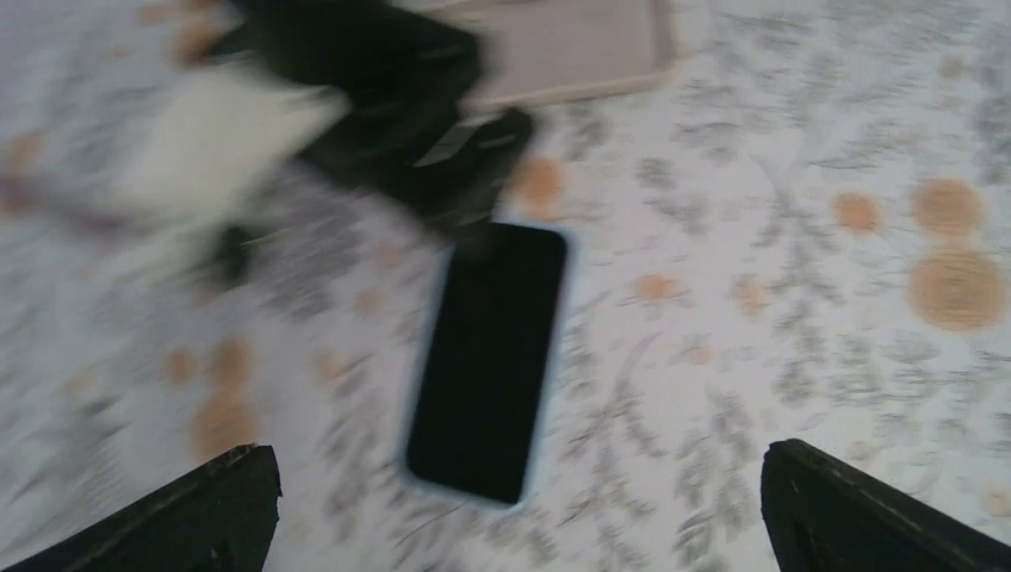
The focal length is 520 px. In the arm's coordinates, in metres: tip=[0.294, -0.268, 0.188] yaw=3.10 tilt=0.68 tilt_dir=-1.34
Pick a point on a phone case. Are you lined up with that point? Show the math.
Phone case: pixel (436, 489)
Where the gripper would land, going straight down: (591, 421)
Error right in the picture ≈ -0.084 m
Error up in the picture ≈ -0.036 m
Picture right, in the arm's axes = (cos(yaw), sin(yaw)) = (cos(3.10), sin(3.10)) = (-0.999, 0.042)
Picture up, in the arm's axes = (-sin(yaw), cos(yaw)) = (-0.042, -0.999)
Move = error right × picture right + error up × picture up = -0.084 × (-0.999, 0.042) + (-0.036) × (-0.042, -0.999) = (0.085, 0.032) m
Target = tip + move = (0.294, -0.268) + (0.085, 0.032) = (0.379, -0.236) m
Length of the move = √(0.085² + 0.032²) = 0.091 m
Lined up (within 0.02 m)? 0.091 ≥ 0.02, so no
